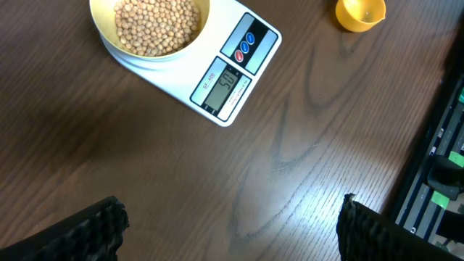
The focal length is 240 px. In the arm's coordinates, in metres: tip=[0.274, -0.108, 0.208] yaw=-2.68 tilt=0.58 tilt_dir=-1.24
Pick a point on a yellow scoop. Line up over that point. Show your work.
Yellow scoop: pixel (359, 14)
Going straight down, the gripper lands at: (218, 176)
Gap right in the image ≈ 0.199 m
Gap up in the image ≈ 0.233 m
Image right, in the arm's axes = (cos(yaw), sin(yaw)) = (cos(-2.68), sin(-2.68)) = (-0.895, -0.445)
Image up, in the arm's axes = (-sin(yaw), cos(yaw)) = (0.445, -0.895)
Move = gap right × image right + gap up × image up = 0.199 × (-0.895, -0.445) + 0.233 × (0.445, -0.895) = (-0.074, -0.297) m
Goal = tip + move = (0.274, -0.108) + (-0.074, -0.297) = (0.200, -0.405) m
Distance to move = √((-0.074)² + (-0.297)²) = 0.306 m
Lined up already (within 0.02 m)? 0.306 ≥ 0.02, so no
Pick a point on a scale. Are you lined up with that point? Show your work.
Scale: pixel (208, 76)
Going straight down, the gripper lands at: (218, 176)
Gap right in the image ≈ -0.016 m
Gap up in the image ≈ 0.125 m
Image right, in the arm's axes = (cos(yaw), sin(yaw)) = (cos(-2.68), sin(-2.68)) = (-0.895, -0.445)
Image up, in the arm's axes = (-sin(yaw), cos(yaw)) = (0.445, -0.895)
Move = gap right × image right + gap up × image up = -0.016 × (-0.895, -0.445) + 0.125 × (0.445, -0.895) = (0.070, -0.105) m
Goal = tip + move = (0.274, -0.108) + (0.070, -0.105) = (0.344, -0.213) m
Distance to move = √(0.070² + (-0.105)²) = 0.126 m
Lined up (within 0.02 m)? 0.126 ≥ 0.02, so no
